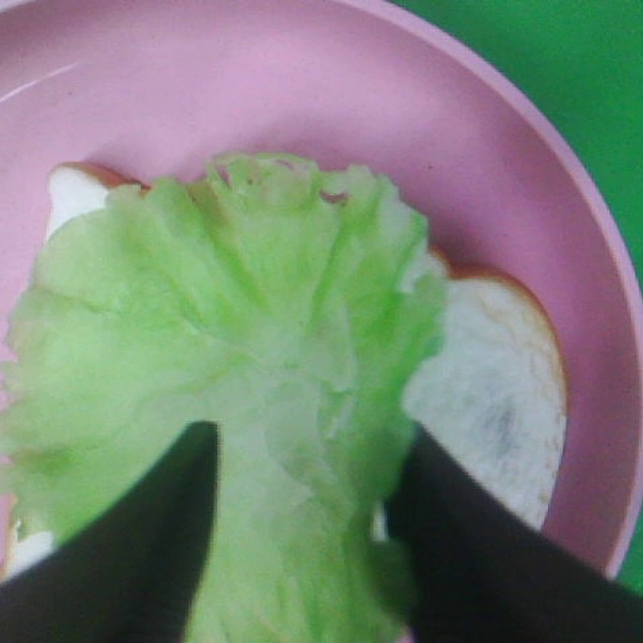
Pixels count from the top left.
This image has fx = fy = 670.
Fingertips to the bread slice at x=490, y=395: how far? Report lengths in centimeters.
6.0
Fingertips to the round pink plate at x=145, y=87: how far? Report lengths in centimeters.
9.2
